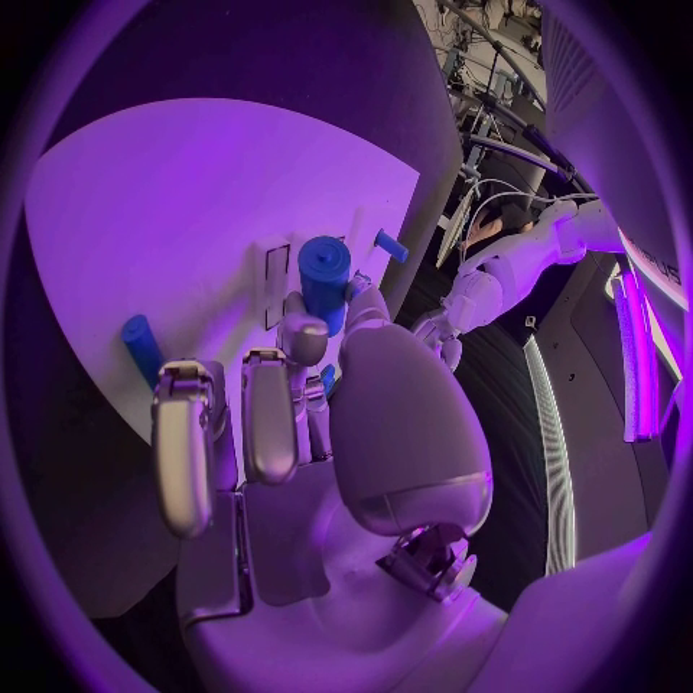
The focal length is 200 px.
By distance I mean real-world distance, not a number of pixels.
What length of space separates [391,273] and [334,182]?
11.70 inches

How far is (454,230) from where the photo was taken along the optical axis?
4.186 ft

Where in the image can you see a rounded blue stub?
(139, 345)

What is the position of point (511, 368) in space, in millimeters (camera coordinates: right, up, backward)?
(1770, -192, -1554)

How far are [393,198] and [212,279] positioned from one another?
23.3 cm

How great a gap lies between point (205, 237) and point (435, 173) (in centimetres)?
42.6

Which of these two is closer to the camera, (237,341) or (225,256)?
(225,256)

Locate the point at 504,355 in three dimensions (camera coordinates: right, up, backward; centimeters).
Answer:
(174.4, -8.6, -164.4)

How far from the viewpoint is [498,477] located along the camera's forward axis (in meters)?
0.87

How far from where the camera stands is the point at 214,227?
0.271 ft

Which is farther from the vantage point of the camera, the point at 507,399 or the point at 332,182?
the point at 507,399

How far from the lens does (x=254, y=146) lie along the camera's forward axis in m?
0.08

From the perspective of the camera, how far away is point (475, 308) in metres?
0.30

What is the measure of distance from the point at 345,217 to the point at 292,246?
0.08 meters

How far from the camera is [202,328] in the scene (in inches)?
4.17

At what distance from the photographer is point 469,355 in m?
1.43

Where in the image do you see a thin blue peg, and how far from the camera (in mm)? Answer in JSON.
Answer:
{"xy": [391, 246], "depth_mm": 223}

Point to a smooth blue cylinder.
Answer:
(324, 273)

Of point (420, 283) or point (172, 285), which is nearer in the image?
point (172, 285)

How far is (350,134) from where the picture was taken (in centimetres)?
11.9
